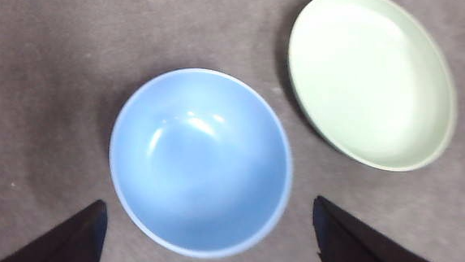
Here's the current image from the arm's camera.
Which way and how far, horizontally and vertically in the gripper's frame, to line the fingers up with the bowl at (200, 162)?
1.1 centimeters left, 7.3 centimeters down

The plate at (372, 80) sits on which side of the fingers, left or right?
Right

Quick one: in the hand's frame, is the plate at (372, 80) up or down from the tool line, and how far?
3.1 centimeters down

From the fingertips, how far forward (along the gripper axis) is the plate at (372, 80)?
29.2 centimeters

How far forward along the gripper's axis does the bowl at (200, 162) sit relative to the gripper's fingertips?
17.8 centimeters

